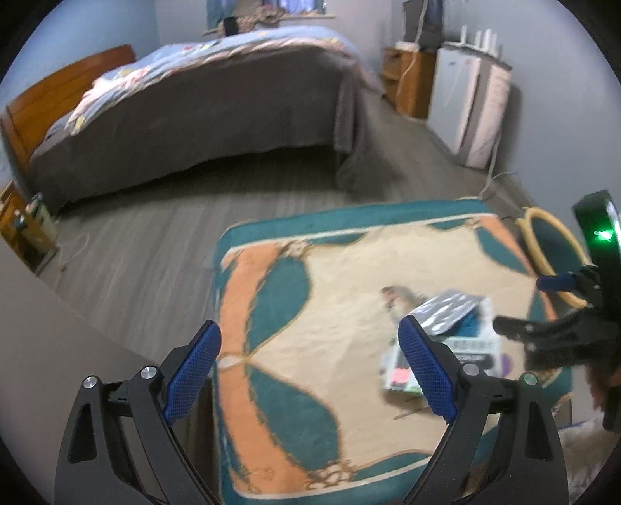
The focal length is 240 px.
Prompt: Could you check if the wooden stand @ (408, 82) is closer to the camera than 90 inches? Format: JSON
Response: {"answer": true}

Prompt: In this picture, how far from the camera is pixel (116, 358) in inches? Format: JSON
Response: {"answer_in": 8.0}

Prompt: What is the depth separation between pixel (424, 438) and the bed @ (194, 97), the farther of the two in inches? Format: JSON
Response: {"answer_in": 16.1}

